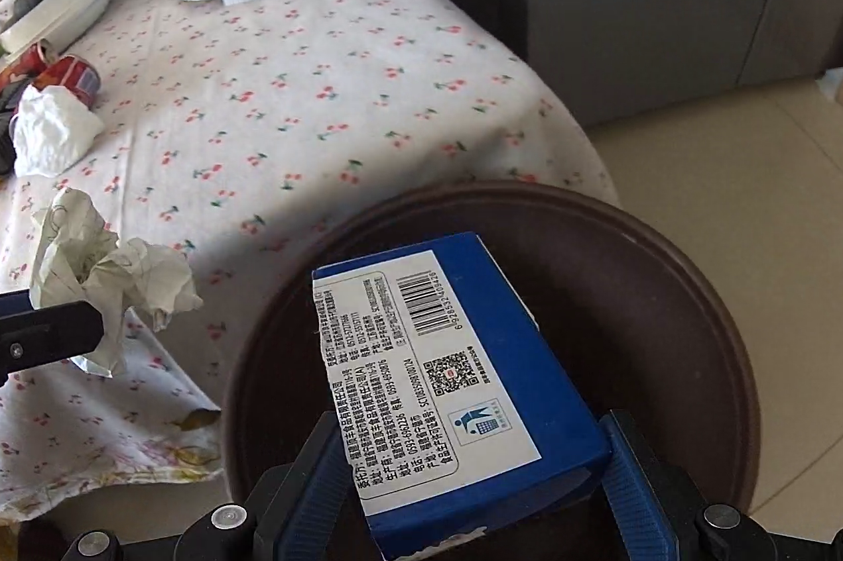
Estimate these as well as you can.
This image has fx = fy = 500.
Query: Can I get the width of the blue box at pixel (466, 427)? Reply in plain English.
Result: Approximately 4.5 cm.
